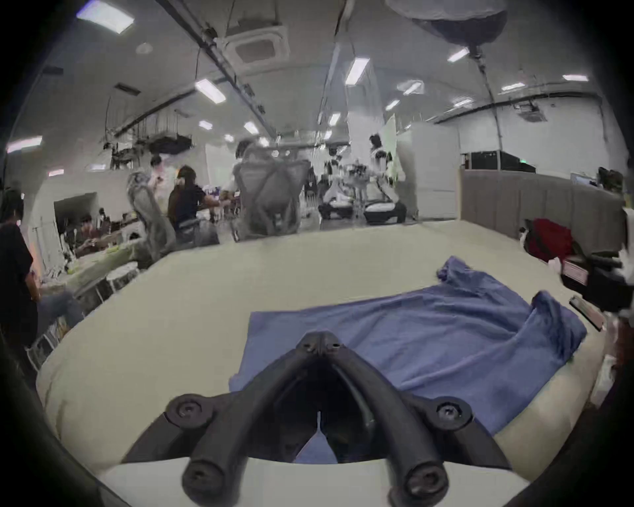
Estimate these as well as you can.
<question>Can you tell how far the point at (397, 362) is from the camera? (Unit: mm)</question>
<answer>233 millimetres</answer>
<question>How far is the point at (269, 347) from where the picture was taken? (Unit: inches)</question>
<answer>11.5 inches</answer>
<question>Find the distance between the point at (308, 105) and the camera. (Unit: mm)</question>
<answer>6225 millimetres</answer>
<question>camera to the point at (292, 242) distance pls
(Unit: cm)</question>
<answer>89.4 centimetres</answer>
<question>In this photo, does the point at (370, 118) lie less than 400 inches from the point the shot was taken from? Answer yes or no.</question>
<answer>yes</answer>
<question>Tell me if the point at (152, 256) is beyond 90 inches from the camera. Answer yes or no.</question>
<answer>no</answer>
